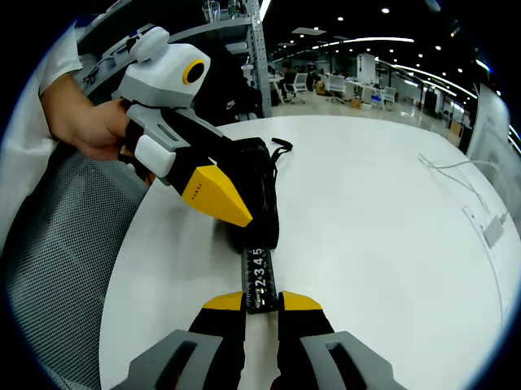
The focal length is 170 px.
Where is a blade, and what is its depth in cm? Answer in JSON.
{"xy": [257, 279], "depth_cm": 13.0}
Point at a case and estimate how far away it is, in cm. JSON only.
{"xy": [259, 196], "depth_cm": 13.7}
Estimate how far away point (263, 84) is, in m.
0.748
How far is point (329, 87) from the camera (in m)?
3.229
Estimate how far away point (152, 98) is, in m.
0.091
